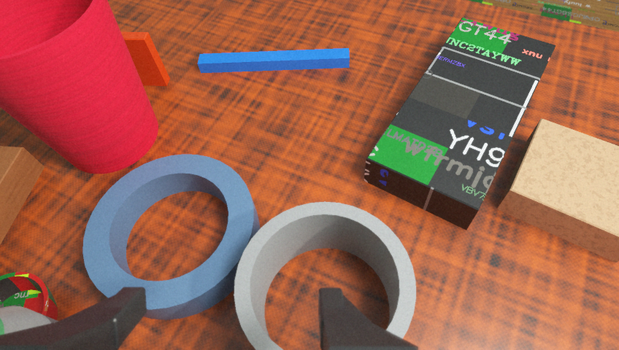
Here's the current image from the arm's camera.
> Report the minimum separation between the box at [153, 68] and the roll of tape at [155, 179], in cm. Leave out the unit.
9.9
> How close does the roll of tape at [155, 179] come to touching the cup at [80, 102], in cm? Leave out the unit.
2.5
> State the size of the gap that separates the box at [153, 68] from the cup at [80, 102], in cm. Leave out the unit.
1.6
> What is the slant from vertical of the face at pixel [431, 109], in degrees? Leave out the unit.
90
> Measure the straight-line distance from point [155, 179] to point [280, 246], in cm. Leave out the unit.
10.4
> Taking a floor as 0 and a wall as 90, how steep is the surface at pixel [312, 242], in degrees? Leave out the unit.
90
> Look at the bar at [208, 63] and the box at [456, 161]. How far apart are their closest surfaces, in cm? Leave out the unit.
6.9
